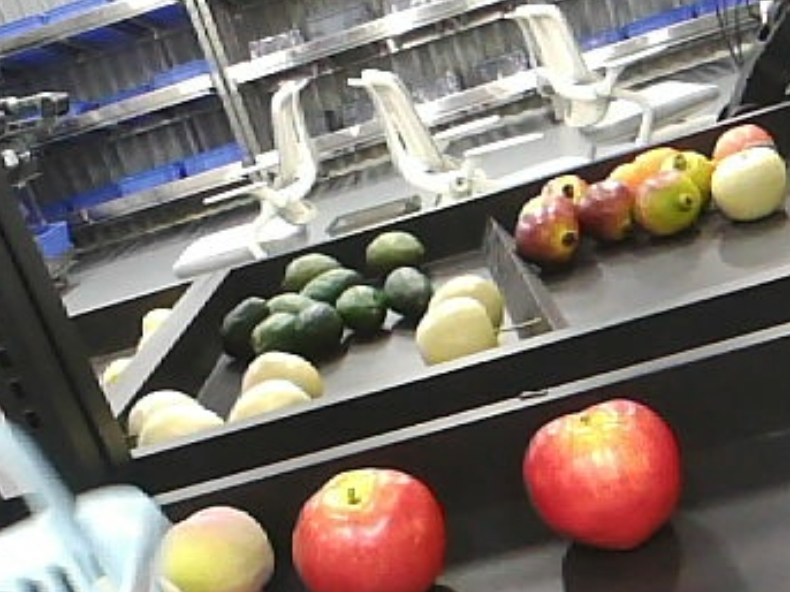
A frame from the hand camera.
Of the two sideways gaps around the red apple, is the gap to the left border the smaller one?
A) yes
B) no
B)

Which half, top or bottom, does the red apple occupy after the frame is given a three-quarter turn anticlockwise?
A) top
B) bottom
B)

